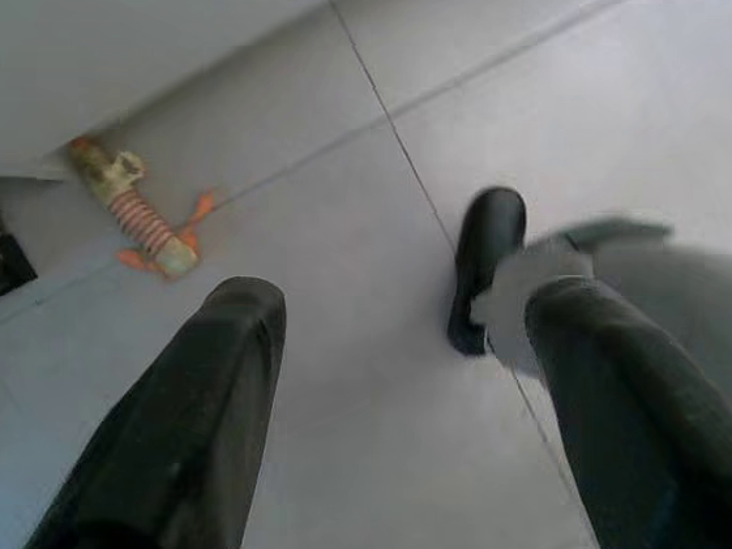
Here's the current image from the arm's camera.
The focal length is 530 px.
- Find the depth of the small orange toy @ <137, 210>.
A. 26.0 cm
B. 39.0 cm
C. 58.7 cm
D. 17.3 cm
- C
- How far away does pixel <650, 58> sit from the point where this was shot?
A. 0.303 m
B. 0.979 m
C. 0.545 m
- C
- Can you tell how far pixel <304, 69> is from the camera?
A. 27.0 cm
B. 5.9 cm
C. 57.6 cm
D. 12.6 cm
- C
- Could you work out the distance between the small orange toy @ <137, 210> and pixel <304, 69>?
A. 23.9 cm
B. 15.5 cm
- A
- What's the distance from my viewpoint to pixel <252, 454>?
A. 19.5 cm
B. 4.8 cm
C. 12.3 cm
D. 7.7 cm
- D
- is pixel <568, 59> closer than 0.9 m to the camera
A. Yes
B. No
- A
